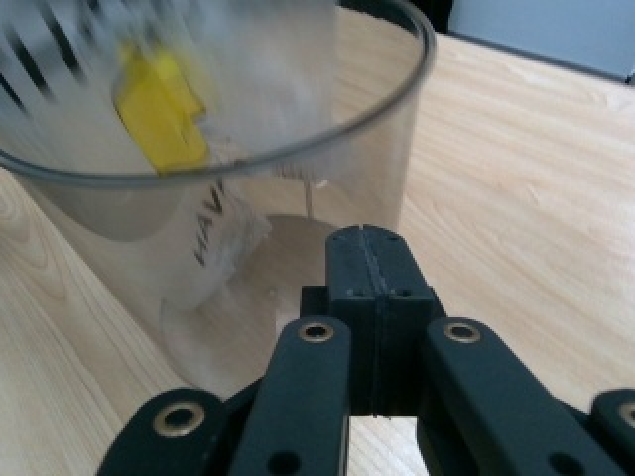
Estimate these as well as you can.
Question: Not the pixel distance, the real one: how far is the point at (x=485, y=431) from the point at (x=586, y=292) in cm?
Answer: approximately 25.0 centimetres

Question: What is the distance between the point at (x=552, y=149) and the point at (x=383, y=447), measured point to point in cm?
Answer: approximately 28.2 centimetres

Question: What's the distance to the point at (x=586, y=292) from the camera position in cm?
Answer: approximately 25.6 centimetres

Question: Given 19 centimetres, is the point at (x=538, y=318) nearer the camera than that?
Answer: no

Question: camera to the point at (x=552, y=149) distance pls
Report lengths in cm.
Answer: approximately 35.5 centimetres

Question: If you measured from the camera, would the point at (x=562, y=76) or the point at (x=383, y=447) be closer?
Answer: the point at (x=383, y=447)

